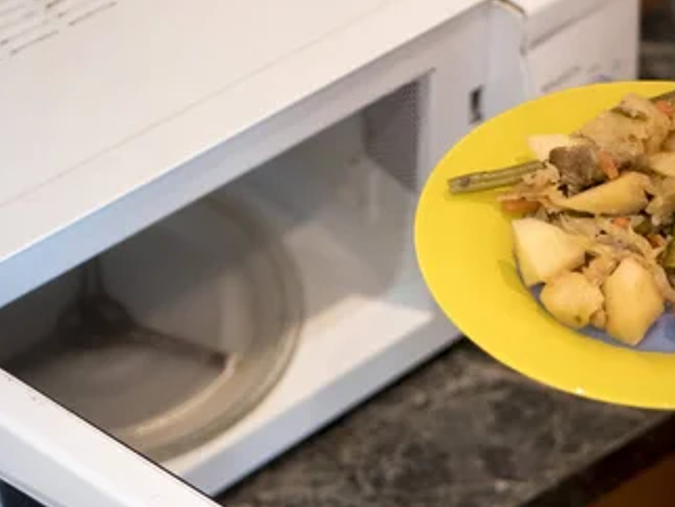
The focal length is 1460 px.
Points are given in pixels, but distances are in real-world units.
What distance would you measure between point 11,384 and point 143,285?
1.03 feet

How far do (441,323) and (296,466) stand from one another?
122 millimetres

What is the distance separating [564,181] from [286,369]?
234 millimetres

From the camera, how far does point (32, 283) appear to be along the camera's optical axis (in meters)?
0.69

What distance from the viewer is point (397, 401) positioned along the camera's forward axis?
89cm

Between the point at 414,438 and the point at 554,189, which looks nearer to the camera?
the point at 554,189

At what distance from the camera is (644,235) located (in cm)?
70

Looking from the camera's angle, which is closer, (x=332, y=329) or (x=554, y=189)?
(x=554, y=189)

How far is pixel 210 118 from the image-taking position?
722mm

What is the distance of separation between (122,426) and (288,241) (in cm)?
17

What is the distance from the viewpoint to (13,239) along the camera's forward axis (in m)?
0.67

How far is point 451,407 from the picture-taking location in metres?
0.88

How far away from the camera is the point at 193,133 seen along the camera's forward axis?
0.72 m

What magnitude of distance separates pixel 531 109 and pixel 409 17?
0.08 metres

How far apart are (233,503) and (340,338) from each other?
0.12 m

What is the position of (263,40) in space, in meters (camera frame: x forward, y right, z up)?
(0.76, -0.04, 0.11)

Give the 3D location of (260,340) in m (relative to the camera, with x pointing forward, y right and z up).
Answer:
(0.88, -0.05, -0.05)

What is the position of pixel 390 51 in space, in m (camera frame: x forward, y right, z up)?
(0.76, 0.03, 0.10)

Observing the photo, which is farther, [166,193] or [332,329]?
[332,329]

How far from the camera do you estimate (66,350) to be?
87cm

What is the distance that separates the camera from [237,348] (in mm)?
881
